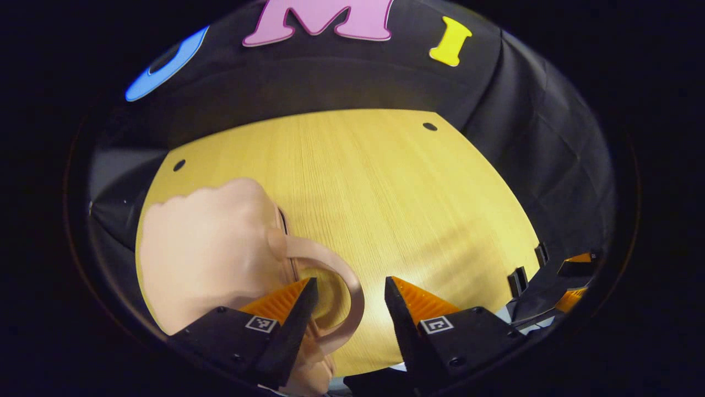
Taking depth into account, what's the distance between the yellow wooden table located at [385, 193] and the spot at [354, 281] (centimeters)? 19.1 centimeters.
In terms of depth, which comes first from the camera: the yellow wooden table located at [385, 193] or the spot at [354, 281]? The spot at [354, 281].
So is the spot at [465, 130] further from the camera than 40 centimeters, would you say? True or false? True.
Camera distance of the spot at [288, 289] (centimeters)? 10.0 centimeters.
